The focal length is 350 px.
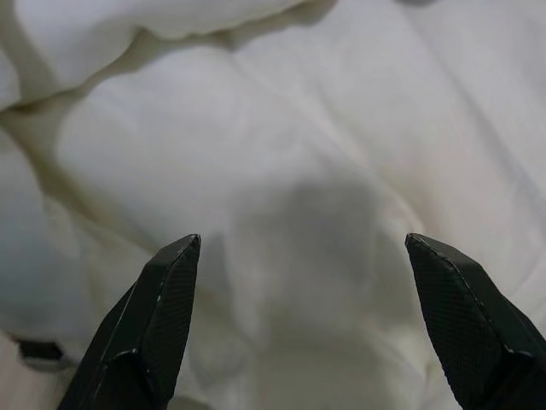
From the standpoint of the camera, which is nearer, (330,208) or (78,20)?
(78,20)

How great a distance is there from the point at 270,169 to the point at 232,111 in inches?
1.07

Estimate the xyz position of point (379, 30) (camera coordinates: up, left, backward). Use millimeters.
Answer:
(73, -46, -147)

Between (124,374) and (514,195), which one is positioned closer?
(124,374)

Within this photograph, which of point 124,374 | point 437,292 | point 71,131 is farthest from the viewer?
point 71,131

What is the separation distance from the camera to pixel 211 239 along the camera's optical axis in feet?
0.459

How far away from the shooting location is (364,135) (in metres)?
0.144

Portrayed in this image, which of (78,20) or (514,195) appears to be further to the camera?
(514,195)

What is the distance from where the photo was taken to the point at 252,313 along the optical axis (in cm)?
14.2

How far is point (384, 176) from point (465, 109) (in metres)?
0.047

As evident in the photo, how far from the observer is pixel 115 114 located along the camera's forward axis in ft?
0.426

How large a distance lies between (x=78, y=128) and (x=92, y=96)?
1.3 cm

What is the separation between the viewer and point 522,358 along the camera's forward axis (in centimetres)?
6.5

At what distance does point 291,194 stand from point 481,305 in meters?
0.077

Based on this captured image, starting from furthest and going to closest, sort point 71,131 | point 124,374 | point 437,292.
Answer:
point 71,131 > point 437,292 > point 124,374

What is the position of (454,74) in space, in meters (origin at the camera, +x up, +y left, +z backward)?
(0.055, -0.080, -0.150)

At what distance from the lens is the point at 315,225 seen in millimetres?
140

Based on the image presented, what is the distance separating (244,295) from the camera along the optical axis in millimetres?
141

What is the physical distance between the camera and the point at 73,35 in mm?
103

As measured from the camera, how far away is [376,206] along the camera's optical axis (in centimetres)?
13.7

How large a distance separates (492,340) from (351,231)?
7.3 cm

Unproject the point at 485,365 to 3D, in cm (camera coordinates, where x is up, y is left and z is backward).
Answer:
(-3.5, -4.5, -7.2)
